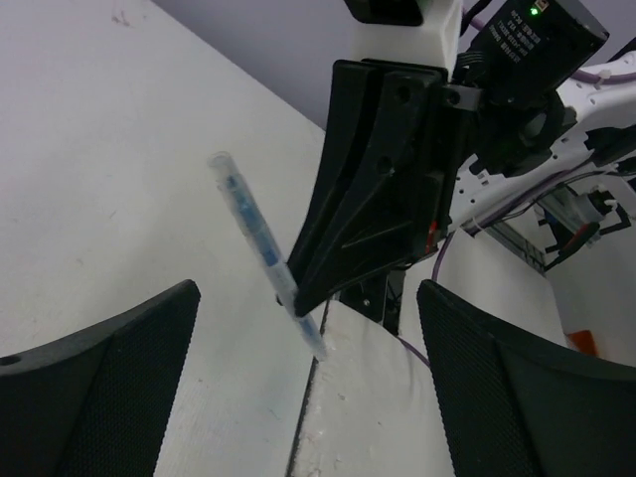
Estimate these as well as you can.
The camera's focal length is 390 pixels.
### Given the pen seen at (260, 241) and the surface at (208, 172), return the one closer to the camera.
pen seen at (260, 241)

### How much is the distance from the pen seen at (260, 241) to the surface at (208, 172) in m? Leave out the unit.
0.407

### What distance is the surface at (167, 194) from the camera at in m? Leave out the unit.
0.460

### How far is the surface at (330, 148) from me, looking through this camera in m? Leave out the unit.
0.195

### farther from camera: the surface at (455, 87) or the surface at (98, 355)?
surface at (455, 87)

### What's the z-distance of the surface at (452, 253) from the camera in m? Leave out the unit.
0.784

### Depth to the surface at (234, 459), please. Measure in m. Leave out the unit.
0.355

